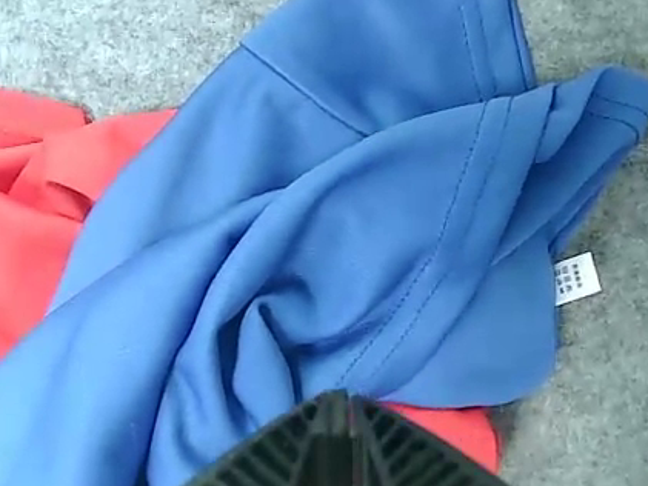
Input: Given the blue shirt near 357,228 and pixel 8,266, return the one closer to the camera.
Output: The nearer one is the blue shirt near 357,228.
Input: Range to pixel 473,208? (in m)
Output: Maybe 0.200 m.
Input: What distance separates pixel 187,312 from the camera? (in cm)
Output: Estimated at 19.8 cm.
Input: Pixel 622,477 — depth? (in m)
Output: Somewhere near 0.243 m.
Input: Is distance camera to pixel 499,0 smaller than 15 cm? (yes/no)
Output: no
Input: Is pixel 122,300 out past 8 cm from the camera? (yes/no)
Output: yes
